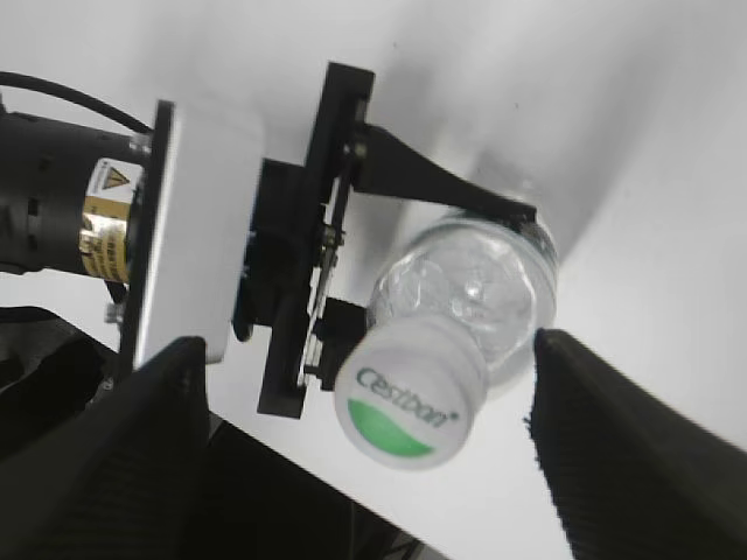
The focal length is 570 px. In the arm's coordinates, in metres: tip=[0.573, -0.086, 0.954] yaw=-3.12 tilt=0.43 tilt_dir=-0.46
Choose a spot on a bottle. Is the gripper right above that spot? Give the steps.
Bottle: pixel (460, 306)
Spot straight below the gripper: (375, 372)
Error right in the picture ~ 0.006 m
Error up in the picture ~ -0.003 m
Picture right, in the arm's axes = (cos(yaw), sin(yaw)) = (cos(-3.12), sin(-3.12)) = (-1.000, -0.022)
Picture up, in the arm's axes = (-sin(yaw), cos(yaw)) = (0.022, -1.000)
Move = error right * picture right + error up * picture up = 0.006 * (-1.000, -0.022) + (-0.003) * (0.022, -1.000) = (-0.006, 0.003) m
Target = tip + move = (0.573, -0.086) + (-0.006, 0.003) = (0.567, -0.083) m
Distance to move = sqrt((-0.006)**2 + 0.003**2) = 0.007 m
Lined up (within 0.02 m)? 0.007 < 0.02, so yes
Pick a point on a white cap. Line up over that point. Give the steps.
White cap: pixel (411, 387)
Spot straight below the gripper: (375, 372)
Error right in the picture ~ 0.008 m
Error up in the picture ~ -0.002 m
Picture right, in the arm's axes = (cos(yaw), sin(yaw)) = (cos(-3.12), sin(-3.12)) = (-1.000, -0.022)
Picture up, in the arm's axes = (-sin(yaw), cos(yaw)) = (0.022, -1.000)
Move = error right * picture right + error up * picture up = 0.008 * (-1.000, -0.022) + (-0.002) * (0.022, -1.000) = (-0.008, 0.002) m
Target = tip + move = (0.573, -0.086) + (-0.008, 0.002) = (0.565, -0.084) m
Distance to move = sqrt((-0.008)**2 + 0.002**2) = 0.008 m
Lined up before moving (within 0.02 m)? 0.008 < 0.02, so yes
